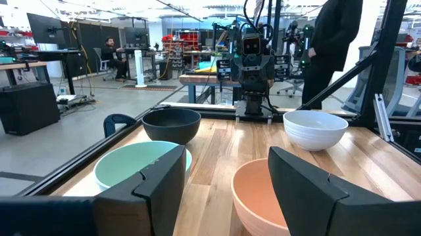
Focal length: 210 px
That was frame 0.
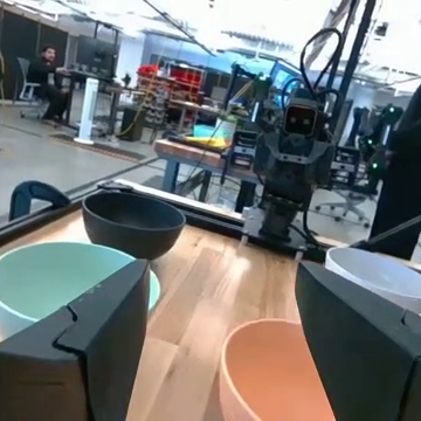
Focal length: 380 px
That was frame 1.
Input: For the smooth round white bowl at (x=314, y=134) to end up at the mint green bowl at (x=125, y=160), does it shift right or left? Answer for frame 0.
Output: left
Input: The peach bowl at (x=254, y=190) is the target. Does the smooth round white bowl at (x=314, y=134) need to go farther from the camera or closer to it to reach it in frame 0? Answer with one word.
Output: closer
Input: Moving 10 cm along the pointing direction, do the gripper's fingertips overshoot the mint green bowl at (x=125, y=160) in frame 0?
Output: no
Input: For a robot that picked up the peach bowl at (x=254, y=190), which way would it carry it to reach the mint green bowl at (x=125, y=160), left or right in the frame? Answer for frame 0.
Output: left
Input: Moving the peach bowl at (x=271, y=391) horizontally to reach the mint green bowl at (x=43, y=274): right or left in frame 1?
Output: left
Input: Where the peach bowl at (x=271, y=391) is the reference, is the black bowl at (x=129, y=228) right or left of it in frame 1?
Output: left
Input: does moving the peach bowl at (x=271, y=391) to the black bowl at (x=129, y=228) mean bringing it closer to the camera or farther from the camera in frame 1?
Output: farther
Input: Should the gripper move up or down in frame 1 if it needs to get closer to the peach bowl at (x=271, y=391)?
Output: down
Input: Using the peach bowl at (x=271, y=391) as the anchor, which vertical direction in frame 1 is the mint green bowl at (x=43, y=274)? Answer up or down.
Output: up
